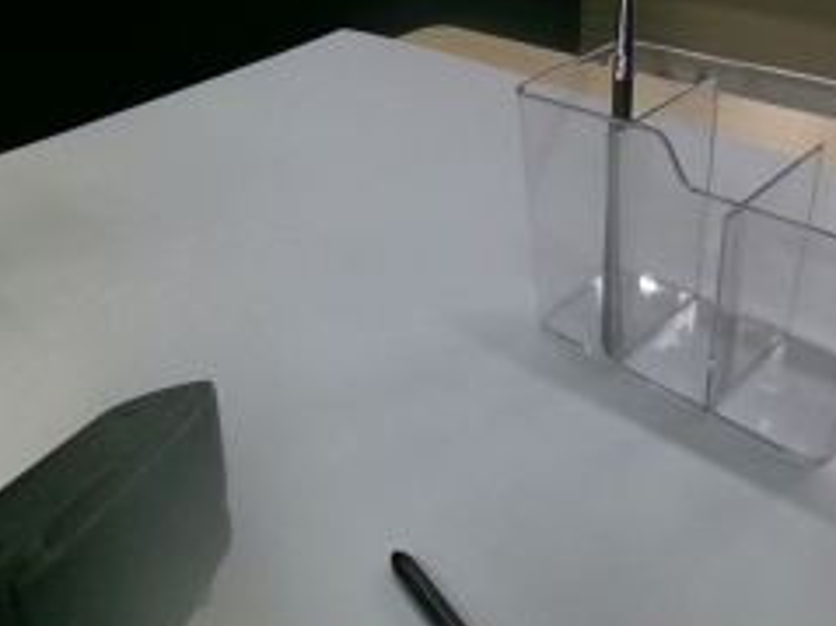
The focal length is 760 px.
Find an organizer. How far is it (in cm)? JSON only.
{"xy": [739, 211], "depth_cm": 21.3}
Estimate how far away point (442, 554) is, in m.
0.235
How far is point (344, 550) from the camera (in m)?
0.239
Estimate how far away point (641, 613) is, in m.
0.213
